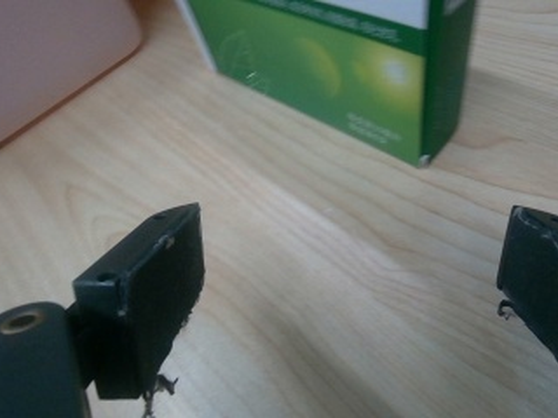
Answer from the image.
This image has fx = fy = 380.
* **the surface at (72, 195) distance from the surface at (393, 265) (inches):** 5.9
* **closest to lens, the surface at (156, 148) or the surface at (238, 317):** surface at (238, 317)
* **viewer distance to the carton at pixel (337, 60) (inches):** 5.3
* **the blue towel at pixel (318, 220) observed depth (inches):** Not in this picture
